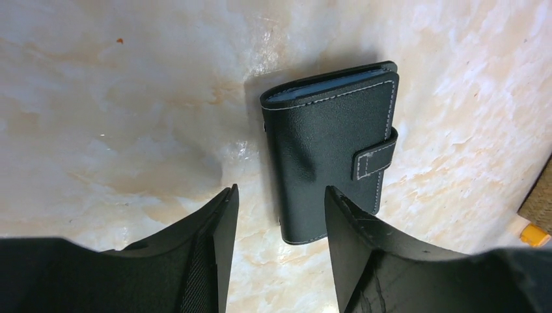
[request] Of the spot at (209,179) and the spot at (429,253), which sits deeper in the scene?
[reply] Probably the spot at (209,179).
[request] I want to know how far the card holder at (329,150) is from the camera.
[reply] Approximately 14.9 centimeters.
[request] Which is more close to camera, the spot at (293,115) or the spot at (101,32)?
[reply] Looks like the spot at (101,32).
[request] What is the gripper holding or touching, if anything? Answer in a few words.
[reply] Nothing; its fingers are open.
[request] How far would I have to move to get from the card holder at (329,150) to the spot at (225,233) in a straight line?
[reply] approx 7.0 centimeters
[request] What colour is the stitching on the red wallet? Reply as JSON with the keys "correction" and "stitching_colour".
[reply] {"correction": "The wallet is black, not red.", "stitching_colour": "white"}
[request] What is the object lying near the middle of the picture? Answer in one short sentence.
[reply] It is a small wallet or card holder with a snap-style strap.
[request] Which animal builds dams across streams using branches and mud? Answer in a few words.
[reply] The beaver
